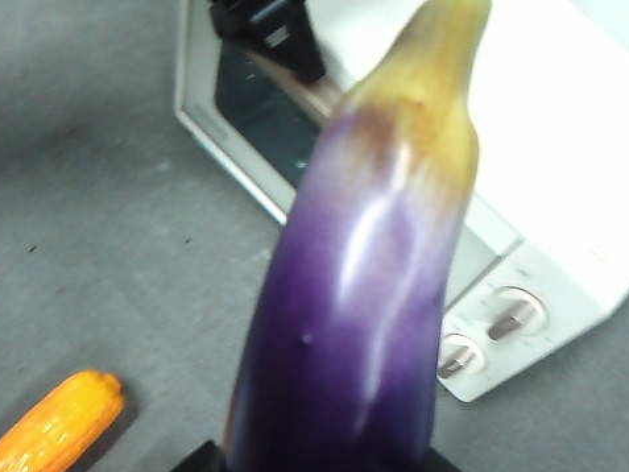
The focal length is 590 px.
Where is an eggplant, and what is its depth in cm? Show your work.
Position in the image: (359, 330)
Opposite edges: (258, 300), (441, 326)
Apparent span = √((441 − 258)² + (326 − 300)²) = 185 px
Physical span ≈ 3.0 cm
Depth = focal length × physical span / apparent span = 590 × 3.0 / 185 = 9.6 cm
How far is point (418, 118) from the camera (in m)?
0.095
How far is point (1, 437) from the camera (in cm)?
41.1
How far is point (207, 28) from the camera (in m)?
0.447
